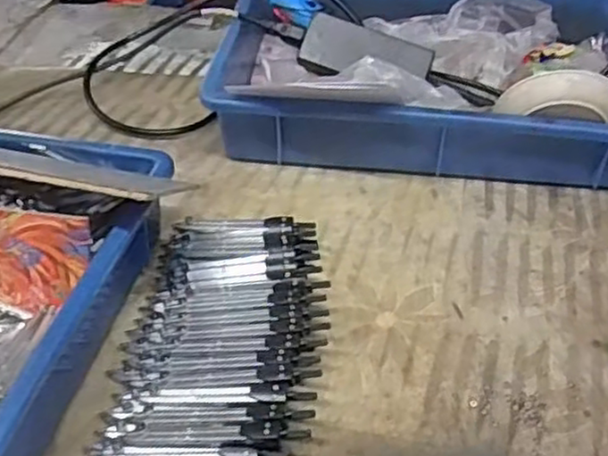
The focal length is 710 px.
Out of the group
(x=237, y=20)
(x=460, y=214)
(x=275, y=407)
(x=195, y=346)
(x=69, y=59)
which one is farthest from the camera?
(x=69, y=59)

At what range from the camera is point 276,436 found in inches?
16.49

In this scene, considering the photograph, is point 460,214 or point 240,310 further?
point 460,214

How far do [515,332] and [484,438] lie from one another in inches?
3.87

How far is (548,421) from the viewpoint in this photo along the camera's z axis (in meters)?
0.461

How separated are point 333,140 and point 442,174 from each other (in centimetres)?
10.6

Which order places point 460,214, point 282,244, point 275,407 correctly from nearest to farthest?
point 275,407 < point 282,244 < point 460,214

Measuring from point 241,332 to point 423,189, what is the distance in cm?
24.4

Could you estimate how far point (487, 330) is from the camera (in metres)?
0.522

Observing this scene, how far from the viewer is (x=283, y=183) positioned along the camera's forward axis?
0.651 m

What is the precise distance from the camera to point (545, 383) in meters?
0.484

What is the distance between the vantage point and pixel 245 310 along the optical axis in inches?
19.89

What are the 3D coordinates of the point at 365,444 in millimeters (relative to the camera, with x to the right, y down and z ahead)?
(40, 138, 452)

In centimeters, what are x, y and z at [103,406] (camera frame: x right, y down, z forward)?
(-13.0, 11.6, 47.3)

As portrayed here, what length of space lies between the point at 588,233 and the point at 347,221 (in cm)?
21.1

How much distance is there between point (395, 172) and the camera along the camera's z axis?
662 mm

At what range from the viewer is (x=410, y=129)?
2.029 ft

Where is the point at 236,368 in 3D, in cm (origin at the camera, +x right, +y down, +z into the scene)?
(-4.3, 9.1, 46.6)

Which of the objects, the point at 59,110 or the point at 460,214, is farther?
the point at 59,110

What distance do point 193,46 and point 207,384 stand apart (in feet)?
1.588

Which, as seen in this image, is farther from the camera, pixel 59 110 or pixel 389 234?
pixel 59 110

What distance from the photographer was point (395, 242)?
1.957 ft

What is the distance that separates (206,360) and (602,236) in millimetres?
354
